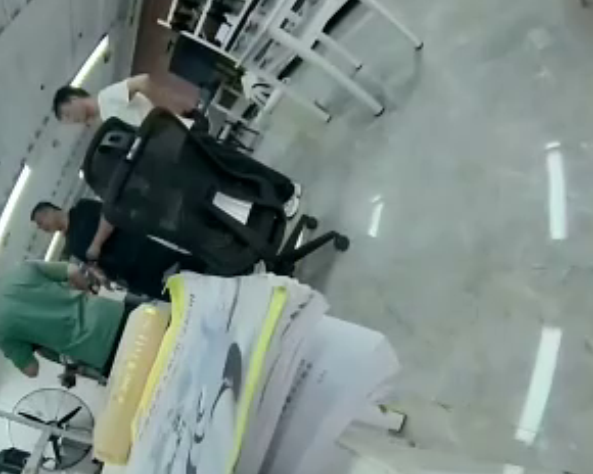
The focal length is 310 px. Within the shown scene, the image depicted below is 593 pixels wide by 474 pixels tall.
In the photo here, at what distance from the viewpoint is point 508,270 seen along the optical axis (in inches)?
32.60

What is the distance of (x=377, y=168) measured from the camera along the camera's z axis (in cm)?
161.4

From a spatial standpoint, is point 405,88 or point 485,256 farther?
point 405,88

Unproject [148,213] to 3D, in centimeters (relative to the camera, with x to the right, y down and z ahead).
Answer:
(-51.6, -10.3, 103.8)

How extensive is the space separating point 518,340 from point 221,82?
549.3 cm

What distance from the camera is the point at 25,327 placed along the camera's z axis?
1.015 metres

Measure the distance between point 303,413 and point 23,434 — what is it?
9.948 feet

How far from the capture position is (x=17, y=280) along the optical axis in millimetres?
1062

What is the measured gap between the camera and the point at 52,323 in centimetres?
108.4

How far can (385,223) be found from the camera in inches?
53.79

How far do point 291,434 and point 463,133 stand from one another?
4.648 ft

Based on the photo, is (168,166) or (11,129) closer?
(168,166)

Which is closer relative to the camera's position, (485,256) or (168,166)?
(485,256)

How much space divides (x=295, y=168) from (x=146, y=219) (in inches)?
65.35

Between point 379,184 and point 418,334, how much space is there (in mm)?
797

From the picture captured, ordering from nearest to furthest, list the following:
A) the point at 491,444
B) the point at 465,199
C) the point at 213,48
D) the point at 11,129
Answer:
the point at 491,444, the point at 465,199, the point at 11,129, the point at 213,48

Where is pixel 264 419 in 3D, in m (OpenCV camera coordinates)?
(-0.009, 0.063, 0.095)

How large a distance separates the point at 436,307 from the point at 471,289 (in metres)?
0.123

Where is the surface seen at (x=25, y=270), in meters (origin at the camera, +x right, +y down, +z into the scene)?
(-1.244, 0.082, 1.110)

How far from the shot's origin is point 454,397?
74.5cm

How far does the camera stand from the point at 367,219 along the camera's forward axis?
4.849ft

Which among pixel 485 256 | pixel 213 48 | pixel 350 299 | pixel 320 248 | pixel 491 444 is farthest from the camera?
pixel 213 48

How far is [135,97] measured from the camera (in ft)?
5.420
